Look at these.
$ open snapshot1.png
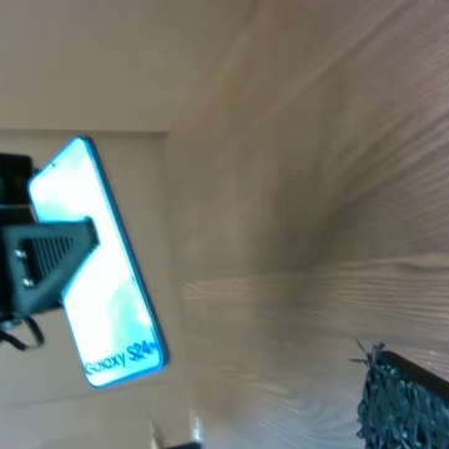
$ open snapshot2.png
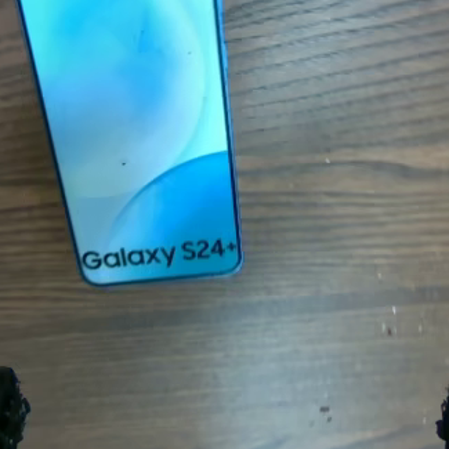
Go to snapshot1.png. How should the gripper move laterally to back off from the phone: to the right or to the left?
Right.

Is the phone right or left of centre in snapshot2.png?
Left.

